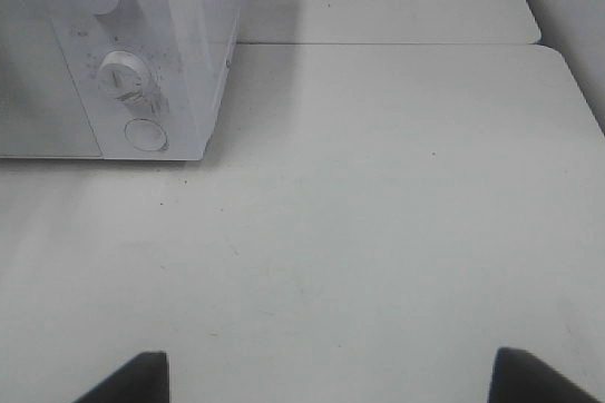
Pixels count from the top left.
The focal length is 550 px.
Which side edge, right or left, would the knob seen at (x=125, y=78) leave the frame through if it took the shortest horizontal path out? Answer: left
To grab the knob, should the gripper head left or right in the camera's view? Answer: left
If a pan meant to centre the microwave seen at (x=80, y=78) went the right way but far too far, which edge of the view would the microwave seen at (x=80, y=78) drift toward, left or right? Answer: right
